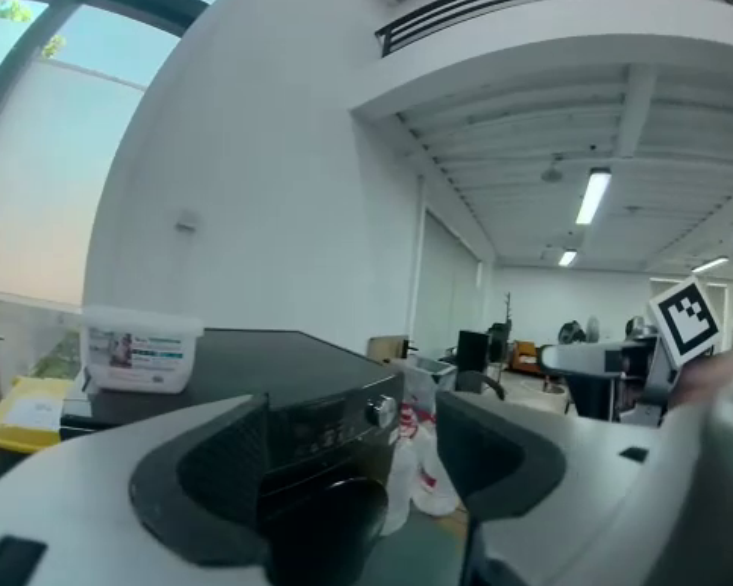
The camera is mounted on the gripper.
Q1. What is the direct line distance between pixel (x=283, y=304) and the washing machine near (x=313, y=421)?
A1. Estimated: 3.3 ft.

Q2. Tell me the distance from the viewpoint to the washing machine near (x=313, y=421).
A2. 1.0 ft.

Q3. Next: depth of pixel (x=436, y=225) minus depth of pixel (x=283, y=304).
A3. It's 6.1 ft deeper.

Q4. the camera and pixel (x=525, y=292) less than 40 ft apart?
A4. Yep

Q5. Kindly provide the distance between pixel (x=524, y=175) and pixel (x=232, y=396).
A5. I'd say 10.5 ft.

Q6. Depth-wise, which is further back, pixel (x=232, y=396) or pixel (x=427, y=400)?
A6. Pixel (x=427, y=400) is the more distant one.

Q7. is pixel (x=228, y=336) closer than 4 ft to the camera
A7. Yep

